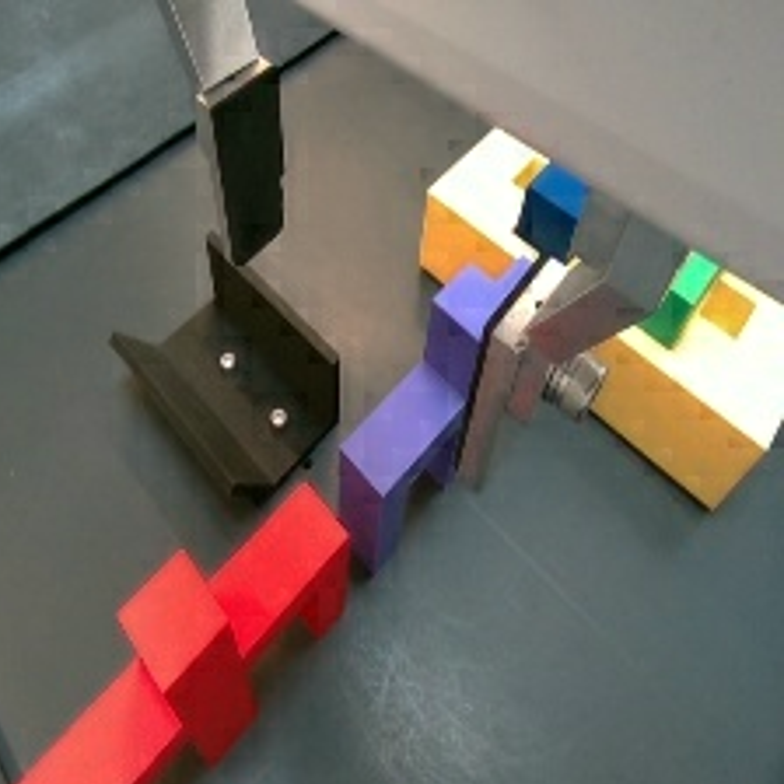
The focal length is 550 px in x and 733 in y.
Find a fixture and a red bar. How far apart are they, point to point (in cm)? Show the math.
Fixture: at (232, 379), depth ≈ 36.5 cm
Red bar: at (190, 666), depth ≈ 19.4 cm
Gap across the image ≈ 9.4 cm
Depth gap = 36.5 - 19.4 = 17.1 cm
Straight-line distance = √(gap across the image² + depth gap²) = √(9.4² + 17.1²) = 19.5 cm
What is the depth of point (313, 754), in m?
0.27
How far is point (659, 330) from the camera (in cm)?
31.3
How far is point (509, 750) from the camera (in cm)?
27.3
